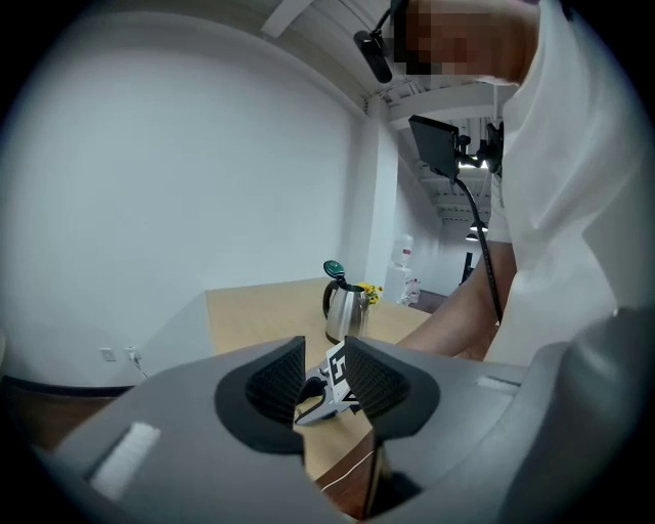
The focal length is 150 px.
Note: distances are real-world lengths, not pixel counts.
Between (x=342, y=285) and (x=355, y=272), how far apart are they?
1.07m

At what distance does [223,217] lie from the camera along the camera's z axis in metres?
0.81

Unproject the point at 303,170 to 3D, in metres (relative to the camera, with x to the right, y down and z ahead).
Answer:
(-0.187, -0.717, 1.109)

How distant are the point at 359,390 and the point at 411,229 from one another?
3.38m

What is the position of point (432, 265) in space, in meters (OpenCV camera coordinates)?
(3.647, 0.156, 4.753)

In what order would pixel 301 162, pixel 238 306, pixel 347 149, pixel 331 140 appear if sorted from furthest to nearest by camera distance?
1. pixel 347 149
2. pixel 331 140
3. pixel 301 162
4. pixel 238 306

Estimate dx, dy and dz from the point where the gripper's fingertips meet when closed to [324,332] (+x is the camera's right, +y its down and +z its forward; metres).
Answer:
(-0.017, 0.234, 0.479)

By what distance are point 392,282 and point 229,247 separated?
6.295ft

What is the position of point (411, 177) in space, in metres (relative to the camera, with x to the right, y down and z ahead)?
(1.641, -1.622, 2.560)

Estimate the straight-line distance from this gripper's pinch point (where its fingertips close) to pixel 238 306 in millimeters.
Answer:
748

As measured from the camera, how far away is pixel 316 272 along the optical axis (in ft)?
4.58

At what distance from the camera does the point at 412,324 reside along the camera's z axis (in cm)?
68.5

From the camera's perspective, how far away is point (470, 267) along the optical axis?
303.2 centimetres

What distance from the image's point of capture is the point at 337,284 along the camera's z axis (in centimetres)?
58.1

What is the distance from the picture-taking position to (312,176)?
1179 millimetres

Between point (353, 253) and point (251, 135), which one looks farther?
point (353, 253)

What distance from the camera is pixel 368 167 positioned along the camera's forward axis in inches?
56.66

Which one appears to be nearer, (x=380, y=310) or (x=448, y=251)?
(x=380, y=310)

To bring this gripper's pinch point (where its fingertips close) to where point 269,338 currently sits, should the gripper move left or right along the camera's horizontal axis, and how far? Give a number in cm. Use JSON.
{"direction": "left", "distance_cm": 21.6}

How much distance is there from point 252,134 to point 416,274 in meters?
4.12

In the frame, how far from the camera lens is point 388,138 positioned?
1457mm

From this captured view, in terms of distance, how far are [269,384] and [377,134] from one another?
6.539 feet

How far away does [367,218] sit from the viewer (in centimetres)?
148.7

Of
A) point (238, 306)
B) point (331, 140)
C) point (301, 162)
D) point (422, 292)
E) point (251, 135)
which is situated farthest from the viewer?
point (422, 292)

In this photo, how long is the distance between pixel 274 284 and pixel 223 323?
1.905 feet

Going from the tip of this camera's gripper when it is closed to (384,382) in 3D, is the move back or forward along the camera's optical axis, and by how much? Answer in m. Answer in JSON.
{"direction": "back", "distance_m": 0.042}

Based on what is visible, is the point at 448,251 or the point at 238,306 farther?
the point at 448,251
